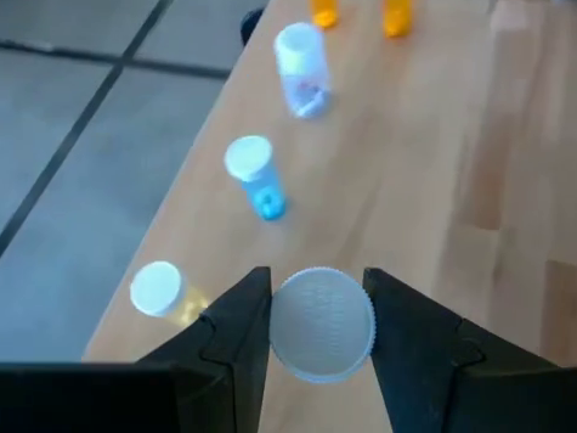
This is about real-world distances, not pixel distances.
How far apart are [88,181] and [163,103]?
1.488 ft

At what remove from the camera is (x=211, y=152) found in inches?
12.03

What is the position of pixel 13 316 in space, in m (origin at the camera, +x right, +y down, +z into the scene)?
(-0.963, 0.352, 1.363)

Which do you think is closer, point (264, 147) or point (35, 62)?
point (264, 147)

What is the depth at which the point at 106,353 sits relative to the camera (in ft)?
0.815

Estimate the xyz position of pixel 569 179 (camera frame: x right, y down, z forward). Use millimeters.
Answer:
(285, -38, 396)

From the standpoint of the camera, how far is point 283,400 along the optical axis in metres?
0.217

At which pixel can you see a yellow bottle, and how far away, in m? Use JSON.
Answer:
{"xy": [159, 292], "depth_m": 0.194}

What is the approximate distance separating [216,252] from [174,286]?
74 mm

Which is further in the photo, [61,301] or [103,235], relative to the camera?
[103,235]

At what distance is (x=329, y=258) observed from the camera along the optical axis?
0.822 ft

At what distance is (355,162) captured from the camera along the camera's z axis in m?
0.279

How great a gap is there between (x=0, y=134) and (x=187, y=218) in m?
2.027

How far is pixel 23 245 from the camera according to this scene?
1496mm

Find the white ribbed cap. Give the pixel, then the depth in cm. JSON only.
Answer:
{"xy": [321, 324], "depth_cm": 9.0}

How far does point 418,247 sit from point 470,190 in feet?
0.675

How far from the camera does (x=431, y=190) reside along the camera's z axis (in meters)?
0.259

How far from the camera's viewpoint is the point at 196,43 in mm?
1848

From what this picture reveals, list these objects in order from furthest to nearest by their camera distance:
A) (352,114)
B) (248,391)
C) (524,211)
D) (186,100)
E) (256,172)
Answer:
(186,100)
(524,211)
(352,114)
(256,172)
(248,391)
